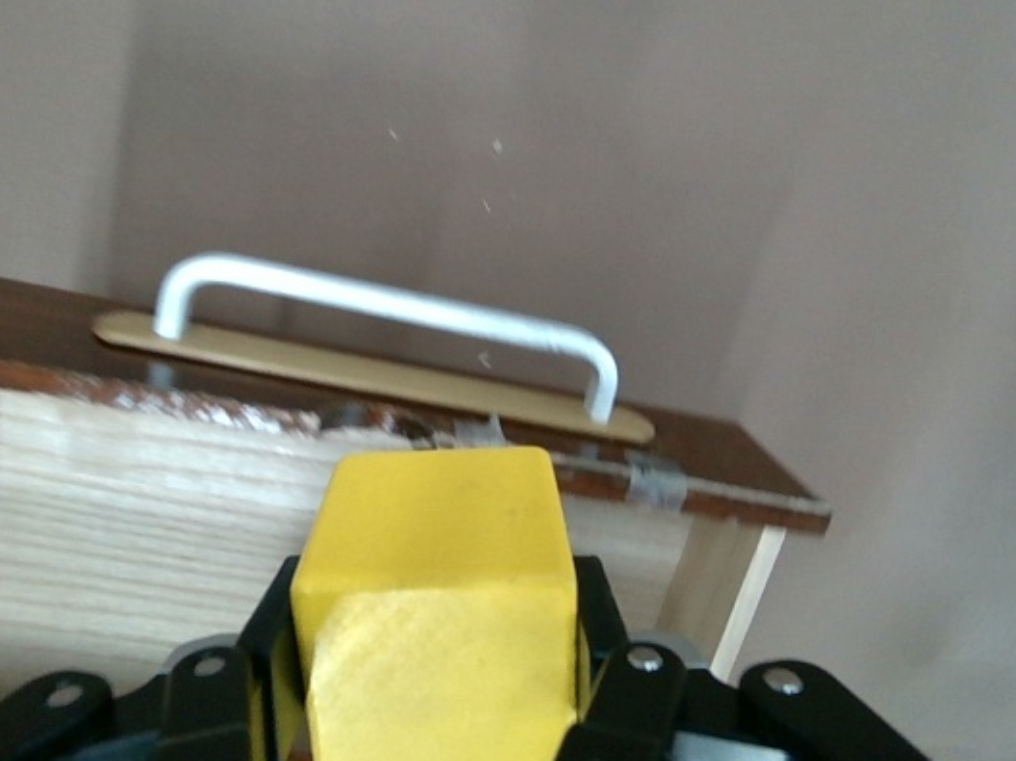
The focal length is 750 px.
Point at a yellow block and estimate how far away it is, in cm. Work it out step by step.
Pixel: (434, 615)
Opposite edges: (294, 624), (577, 608)
Apparent size = √((577 - 294)² + (624 - 608)²) = 283 px
Actual size ≈ 4.7 cm
Depth = focal length · actual size / apparent size = 750 · 4.7 / 283 = 12.5 cm
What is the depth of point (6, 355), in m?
0.217
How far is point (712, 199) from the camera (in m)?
0.413
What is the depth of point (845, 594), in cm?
51.1
